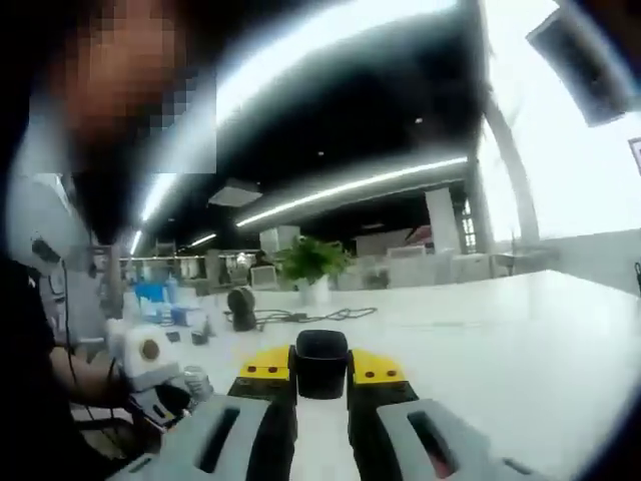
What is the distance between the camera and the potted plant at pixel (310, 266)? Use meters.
About 0.93 m
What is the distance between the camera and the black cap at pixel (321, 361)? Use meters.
About 0.09 m
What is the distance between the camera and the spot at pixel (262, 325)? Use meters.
About 0.63 m
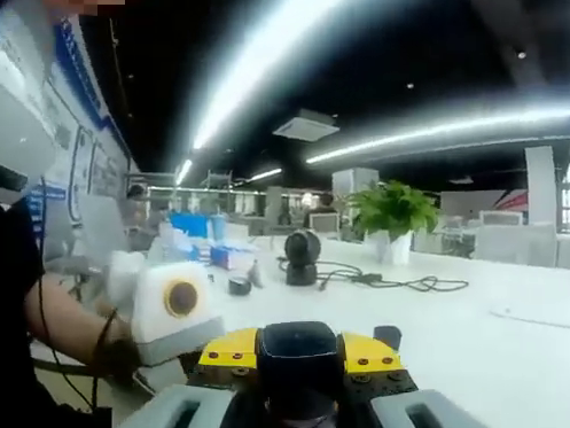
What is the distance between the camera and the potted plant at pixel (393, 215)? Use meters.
About 0.77 m
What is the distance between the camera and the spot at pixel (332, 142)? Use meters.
About 4.50 m
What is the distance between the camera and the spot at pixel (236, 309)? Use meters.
About 0.43 m
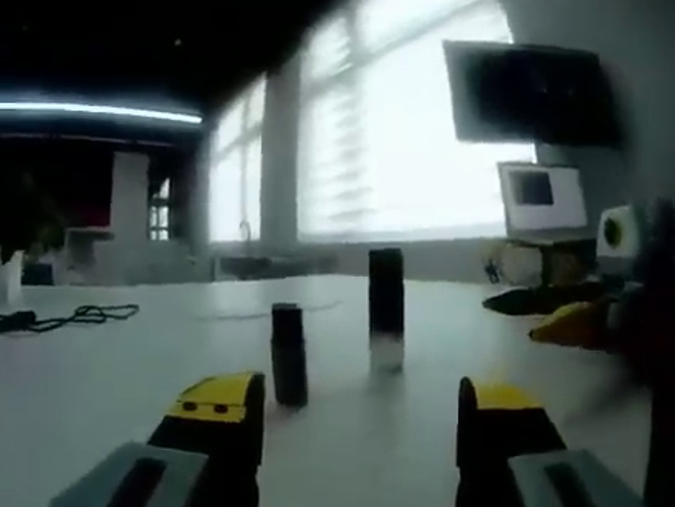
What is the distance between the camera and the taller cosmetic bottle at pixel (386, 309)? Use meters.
About 0.34 m
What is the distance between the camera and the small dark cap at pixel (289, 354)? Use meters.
About 0.24 m
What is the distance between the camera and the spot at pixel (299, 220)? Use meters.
About 2.36 m
